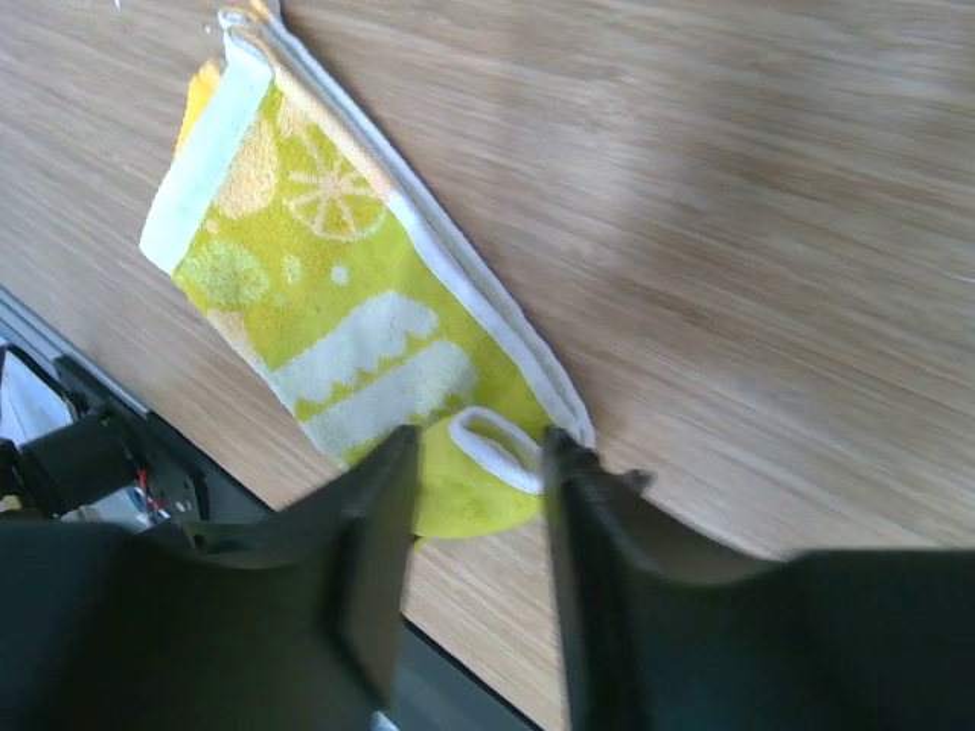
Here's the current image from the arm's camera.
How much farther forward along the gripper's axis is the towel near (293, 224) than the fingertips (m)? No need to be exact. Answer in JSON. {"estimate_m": 0.10}
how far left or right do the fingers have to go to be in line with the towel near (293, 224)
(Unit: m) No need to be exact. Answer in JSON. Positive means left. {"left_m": 0.07}
